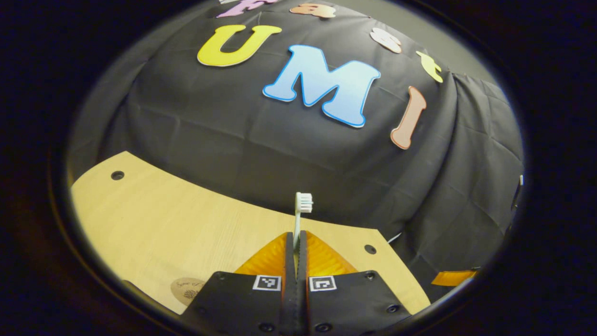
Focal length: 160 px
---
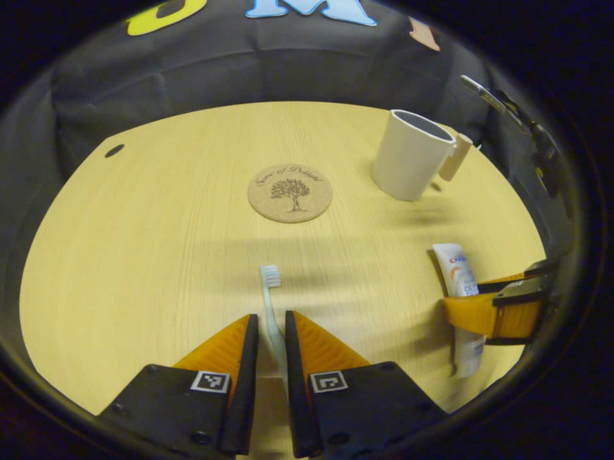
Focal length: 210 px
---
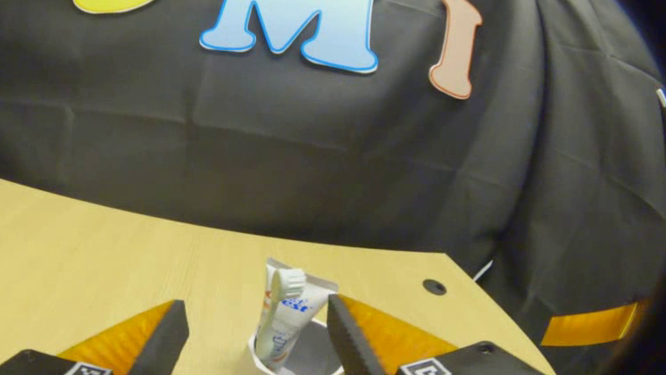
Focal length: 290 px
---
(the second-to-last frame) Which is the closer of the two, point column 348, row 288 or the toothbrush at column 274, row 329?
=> the toothbrush at column 274, row 329
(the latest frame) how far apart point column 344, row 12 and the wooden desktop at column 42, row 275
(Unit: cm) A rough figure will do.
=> 80 cm
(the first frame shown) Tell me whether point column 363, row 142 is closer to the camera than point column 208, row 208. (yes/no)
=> no
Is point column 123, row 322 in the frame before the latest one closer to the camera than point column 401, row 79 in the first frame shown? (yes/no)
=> yes
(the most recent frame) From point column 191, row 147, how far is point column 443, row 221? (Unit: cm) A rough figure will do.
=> 72 cm
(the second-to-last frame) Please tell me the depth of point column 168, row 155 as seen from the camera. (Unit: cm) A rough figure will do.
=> 26 cm
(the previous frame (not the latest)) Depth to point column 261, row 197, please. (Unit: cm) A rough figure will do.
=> 21 cm
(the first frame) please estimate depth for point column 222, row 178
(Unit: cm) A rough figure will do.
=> 56 cm
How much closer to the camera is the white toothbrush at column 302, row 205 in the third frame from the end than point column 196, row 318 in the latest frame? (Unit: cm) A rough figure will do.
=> 11 cm
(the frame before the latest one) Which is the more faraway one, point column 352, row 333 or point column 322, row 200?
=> point column 322, row 200
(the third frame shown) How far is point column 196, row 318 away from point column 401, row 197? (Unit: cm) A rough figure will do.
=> 59 cm
